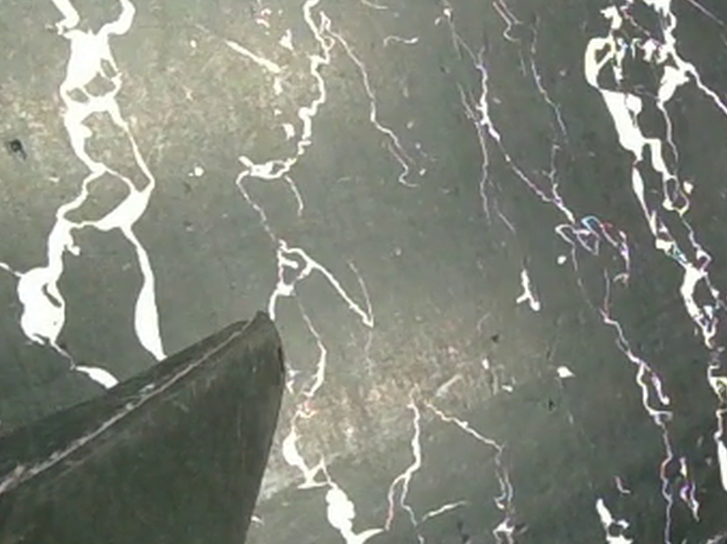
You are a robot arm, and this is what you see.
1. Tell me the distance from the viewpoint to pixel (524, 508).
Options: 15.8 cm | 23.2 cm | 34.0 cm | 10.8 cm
34.0 cm
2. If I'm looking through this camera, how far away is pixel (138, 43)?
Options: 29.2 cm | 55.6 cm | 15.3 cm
29.2 cm
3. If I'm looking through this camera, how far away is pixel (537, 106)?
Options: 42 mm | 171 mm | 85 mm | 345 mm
345 mm
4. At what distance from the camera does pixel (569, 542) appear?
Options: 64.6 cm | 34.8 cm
34.8 cm
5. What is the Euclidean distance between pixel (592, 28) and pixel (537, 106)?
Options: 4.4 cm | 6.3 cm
4.4 cm
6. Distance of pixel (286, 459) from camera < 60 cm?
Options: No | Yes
Yes
